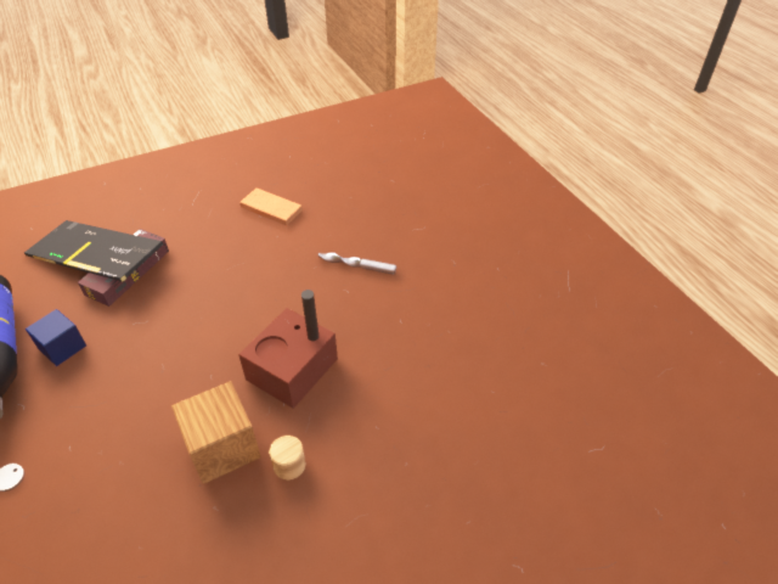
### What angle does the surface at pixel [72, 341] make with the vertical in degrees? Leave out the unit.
0

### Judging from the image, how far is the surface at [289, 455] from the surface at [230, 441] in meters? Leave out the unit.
0.05

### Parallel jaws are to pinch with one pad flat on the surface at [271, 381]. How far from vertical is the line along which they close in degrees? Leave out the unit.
89

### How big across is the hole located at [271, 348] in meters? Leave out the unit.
0.03

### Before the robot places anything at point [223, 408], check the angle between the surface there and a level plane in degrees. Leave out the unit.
0

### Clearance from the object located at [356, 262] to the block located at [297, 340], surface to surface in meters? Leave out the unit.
0.10

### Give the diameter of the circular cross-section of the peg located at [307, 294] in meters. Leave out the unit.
0.01

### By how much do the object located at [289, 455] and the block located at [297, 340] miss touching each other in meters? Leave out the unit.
0.04

